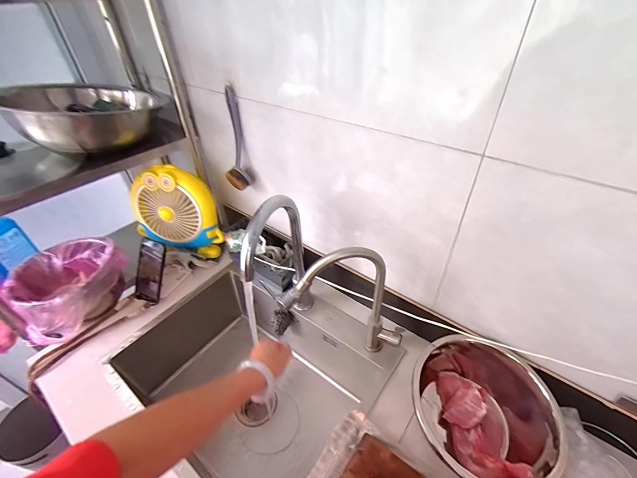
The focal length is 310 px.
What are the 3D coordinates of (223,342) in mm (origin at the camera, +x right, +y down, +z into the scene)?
(-298, 326, 967)

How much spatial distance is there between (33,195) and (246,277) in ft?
1.78

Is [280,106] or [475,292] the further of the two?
[280,106]

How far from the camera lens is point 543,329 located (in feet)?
1.72

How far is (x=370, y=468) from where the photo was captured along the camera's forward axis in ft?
1.66

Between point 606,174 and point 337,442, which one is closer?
point 606,174

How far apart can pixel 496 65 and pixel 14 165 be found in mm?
1047

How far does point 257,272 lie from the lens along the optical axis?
0.83 metres

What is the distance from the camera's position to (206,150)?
0.91 metres

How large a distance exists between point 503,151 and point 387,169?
180 millimetres

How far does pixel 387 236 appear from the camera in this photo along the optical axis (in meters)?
0.63

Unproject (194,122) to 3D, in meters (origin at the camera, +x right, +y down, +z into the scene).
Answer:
(-0.342, -0.323, 0.849)

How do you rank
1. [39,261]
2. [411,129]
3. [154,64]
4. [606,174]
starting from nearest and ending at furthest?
[606,174] → [411,129] → [39,261] → [154,64]

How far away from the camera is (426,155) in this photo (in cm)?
48.7

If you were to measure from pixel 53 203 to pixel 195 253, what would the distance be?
503mm

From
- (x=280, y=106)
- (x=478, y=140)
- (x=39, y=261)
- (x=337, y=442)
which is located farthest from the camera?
(x=39, y=261)

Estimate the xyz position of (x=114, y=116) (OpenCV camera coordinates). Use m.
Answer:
(-0.453, -0.271, 0.682)

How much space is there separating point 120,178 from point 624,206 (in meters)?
1.24

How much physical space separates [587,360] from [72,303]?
103.5 cm

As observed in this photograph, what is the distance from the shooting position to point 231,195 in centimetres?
101.4

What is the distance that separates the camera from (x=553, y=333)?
0.52 m

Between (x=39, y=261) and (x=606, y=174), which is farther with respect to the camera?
(x=39, y=261)

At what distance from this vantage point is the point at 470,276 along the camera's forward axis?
0.56 m
